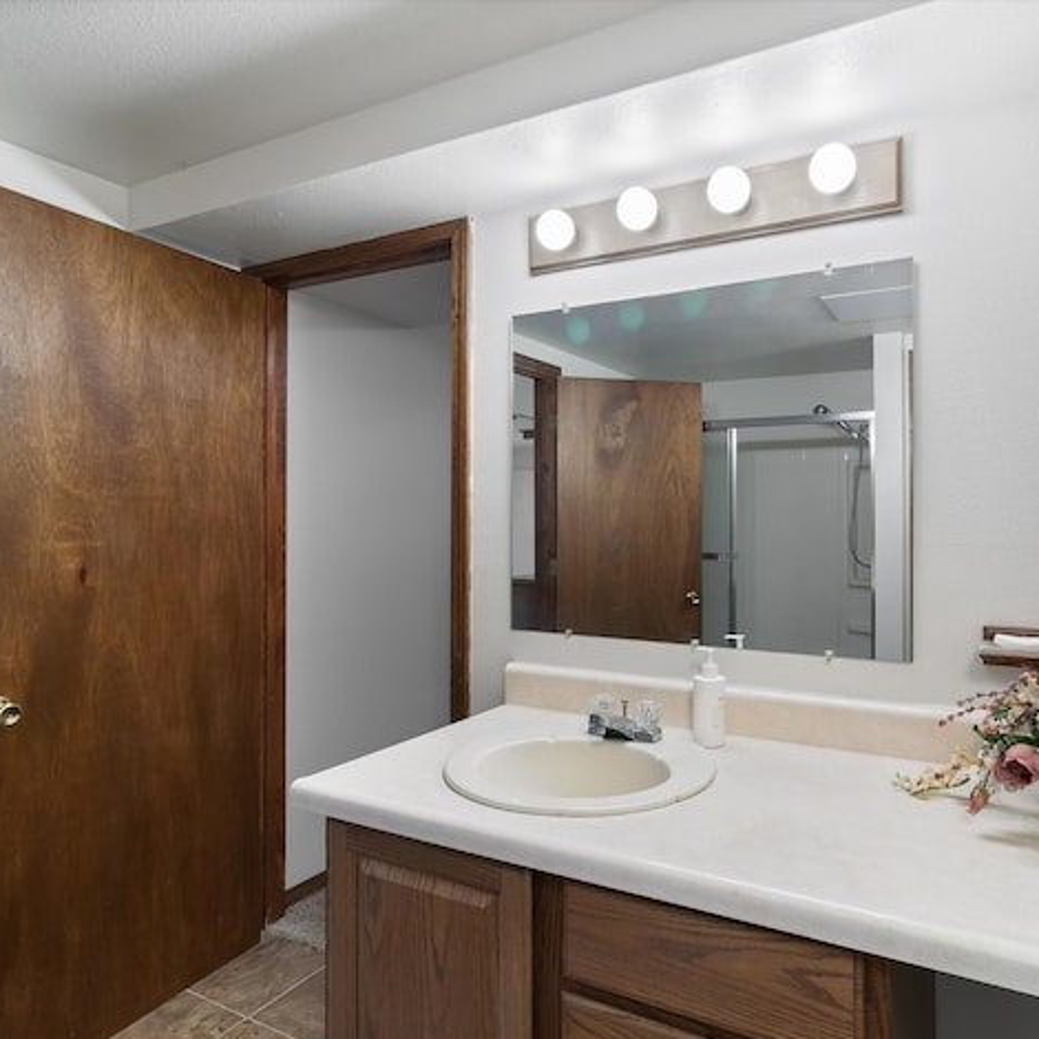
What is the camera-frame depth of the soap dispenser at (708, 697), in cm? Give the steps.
Edge pixels: (708, 647), (708, 748)
True size parallel to the image plane ≈ 19.4 cm
Size in the image = 748 − 647 = 101 px
Focal length ≈ 750 px
Depth = focal length × true size ÷ size in the image = 750 × 19.4 ÷ 101 = 144.1 cm
